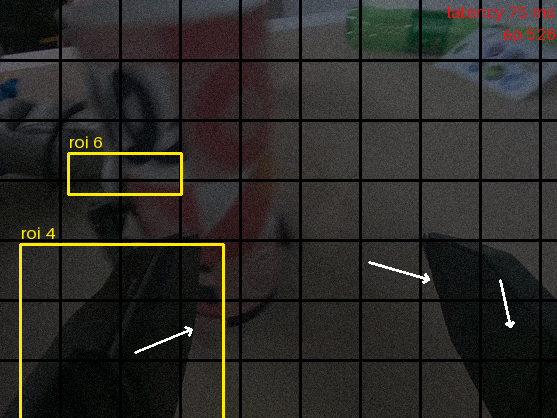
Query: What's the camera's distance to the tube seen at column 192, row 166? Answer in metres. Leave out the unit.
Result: 0.121
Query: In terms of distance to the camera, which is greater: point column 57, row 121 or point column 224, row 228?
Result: point column 57, row 121
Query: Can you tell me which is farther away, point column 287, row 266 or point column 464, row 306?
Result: point column 287, row 266
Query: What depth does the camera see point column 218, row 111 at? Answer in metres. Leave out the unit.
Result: 0.113
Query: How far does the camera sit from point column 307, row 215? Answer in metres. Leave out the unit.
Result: 0.237
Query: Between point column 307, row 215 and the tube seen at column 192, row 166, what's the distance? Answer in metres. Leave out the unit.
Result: 0.128
